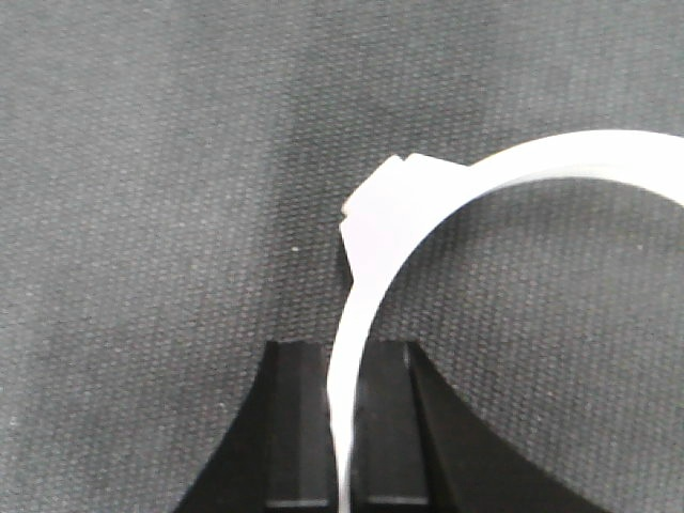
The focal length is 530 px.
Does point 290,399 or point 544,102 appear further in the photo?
point 544,102

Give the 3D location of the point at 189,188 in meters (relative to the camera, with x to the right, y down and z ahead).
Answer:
(-0.044, -0.015, 0.152)

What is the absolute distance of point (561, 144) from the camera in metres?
0.121

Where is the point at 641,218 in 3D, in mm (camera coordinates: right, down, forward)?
(81, -6, 144)

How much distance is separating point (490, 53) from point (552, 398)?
9.6 centimetres

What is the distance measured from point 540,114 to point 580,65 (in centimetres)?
1.8

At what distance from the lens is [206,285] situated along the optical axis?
14.9 centimetres

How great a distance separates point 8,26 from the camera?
0.159 m

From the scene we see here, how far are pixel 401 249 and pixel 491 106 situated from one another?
0.061m

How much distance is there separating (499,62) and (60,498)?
172 mm

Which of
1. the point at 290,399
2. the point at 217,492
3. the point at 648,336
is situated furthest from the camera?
the point at 648,336

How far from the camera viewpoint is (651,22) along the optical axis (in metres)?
0.148

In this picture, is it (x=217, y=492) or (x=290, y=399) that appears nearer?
(x=217, y=492)

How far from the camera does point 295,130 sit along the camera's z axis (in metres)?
0.151

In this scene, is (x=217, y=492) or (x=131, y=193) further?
(x=131, y=193)

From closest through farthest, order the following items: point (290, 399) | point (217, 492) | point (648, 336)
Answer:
point (217, 492) < point (290, 399) < point (648, 336)

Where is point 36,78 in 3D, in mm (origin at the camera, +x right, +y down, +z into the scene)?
(-90, -48, 157)

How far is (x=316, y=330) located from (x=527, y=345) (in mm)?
57

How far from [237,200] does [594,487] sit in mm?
122

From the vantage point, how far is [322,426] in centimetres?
8.9

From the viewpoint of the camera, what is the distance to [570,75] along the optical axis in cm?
14.8

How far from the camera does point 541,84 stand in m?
0.148

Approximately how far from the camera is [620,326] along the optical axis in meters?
0.142
